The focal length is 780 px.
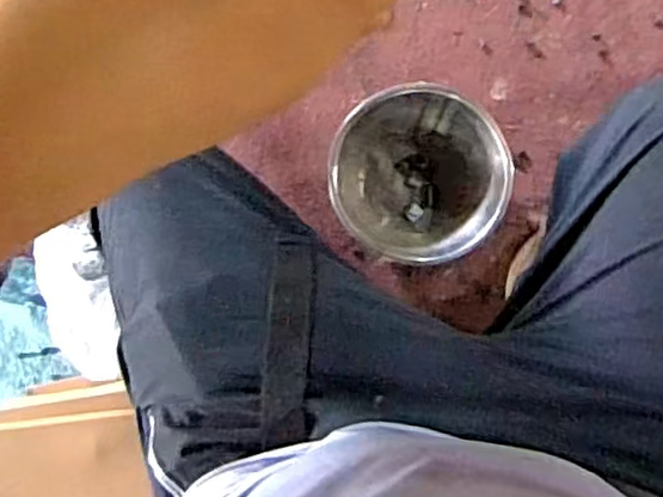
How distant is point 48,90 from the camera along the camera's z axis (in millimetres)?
177

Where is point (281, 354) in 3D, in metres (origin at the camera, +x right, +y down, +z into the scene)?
(-0.037, 0.078, 0.576)

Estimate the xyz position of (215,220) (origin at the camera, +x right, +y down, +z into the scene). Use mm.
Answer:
(-97, -23, 648)

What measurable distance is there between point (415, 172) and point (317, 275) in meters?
0.549

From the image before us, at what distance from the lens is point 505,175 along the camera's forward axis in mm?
1072

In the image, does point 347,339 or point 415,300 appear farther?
point 415,300

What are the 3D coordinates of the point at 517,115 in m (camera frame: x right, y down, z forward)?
(0.271, -0.194, 1.141)

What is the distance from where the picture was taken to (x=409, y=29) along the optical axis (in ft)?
3.820

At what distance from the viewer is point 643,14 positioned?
1.167 m

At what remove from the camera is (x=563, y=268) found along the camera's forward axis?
0.633 metres

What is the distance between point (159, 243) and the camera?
0.645 metres

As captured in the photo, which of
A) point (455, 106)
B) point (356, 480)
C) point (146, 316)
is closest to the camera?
point (356, 480)

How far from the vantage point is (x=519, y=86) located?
1149mm

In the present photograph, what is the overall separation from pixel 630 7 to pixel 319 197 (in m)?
0.542

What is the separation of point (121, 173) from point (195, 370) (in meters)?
0.390

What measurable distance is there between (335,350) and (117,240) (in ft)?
0.751

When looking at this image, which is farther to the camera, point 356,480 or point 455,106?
point 455,106

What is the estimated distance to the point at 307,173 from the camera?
1159 millimetres

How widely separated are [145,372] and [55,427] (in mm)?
341

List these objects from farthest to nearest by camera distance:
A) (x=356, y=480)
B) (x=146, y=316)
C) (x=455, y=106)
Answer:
(x=455, y=106) → (x=146, y=316) → (x=356, y=480)

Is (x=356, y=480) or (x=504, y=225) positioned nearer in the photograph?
(x=356, y=480)

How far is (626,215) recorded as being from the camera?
0.614 metres

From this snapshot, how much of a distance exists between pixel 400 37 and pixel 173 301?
698mm
